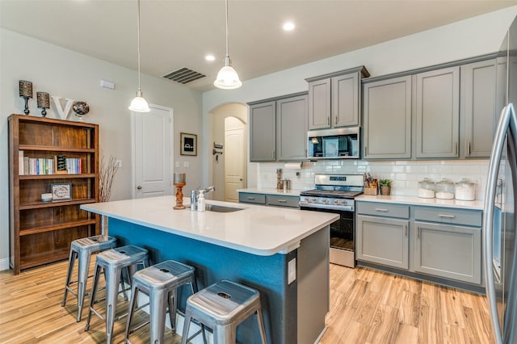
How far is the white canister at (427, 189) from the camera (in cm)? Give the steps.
Edges: (426, 177), (426, 198)
Real size ≈ 25.2 cm
Size in pixels = 198 - 177 = 21 px
Focal length ≈ 250 px
Depth = focal length · real size / size in pixels = 250 · 25.2 / 21 = 300.0 cm
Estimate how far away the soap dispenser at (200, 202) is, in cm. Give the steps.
Edges: (201, 189), (200, 211)
Real size ≈ 19.1 cm
Size in pixels = √((201 - 200)² + (211 - 189)²) = 22 px
Depth = focal length · real size / size in pixels = 250 · 19.1 / 22 = 217.0 cm
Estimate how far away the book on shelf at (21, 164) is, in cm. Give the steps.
Edges: (21, 150), (21, 175)
Real size ≈ 29.9 cm
Size in pixels = 175 - 150 = 25 px
Depth = focal length · real size / size in pixels = 250 · 29.9 / 25 = 299.0 cm
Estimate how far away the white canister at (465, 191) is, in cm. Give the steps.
Edges: (465, 178), (465, 200)
Real size ≈ 24.5 cm
Size in pixels = 200 - 178 = 22 px
Depth = focal length · real size / size in pixels = 250 · 24.5 / 22 = 278.4 cm
